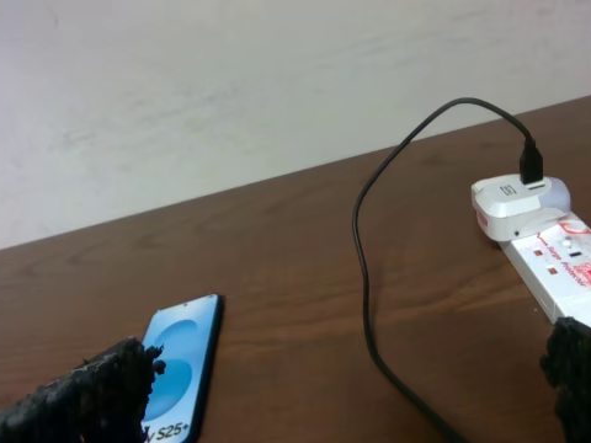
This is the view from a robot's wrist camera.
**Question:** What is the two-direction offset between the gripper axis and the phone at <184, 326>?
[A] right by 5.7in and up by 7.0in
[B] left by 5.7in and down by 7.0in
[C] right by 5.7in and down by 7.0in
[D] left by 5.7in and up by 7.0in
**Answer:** B

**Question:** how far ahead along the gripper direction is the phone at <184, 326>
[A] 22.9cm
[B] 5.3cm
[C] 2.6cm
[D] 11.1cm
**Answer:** A

